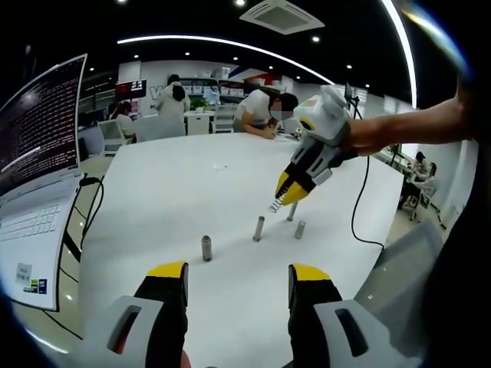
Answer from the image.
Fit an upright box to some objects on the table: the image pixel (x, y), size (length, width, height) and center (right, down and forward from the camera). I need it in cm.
1. metal cylinder: [206, 242]; [1.3, 1.1, 5.6]; [-6.4, 11.2, 25.0] cm

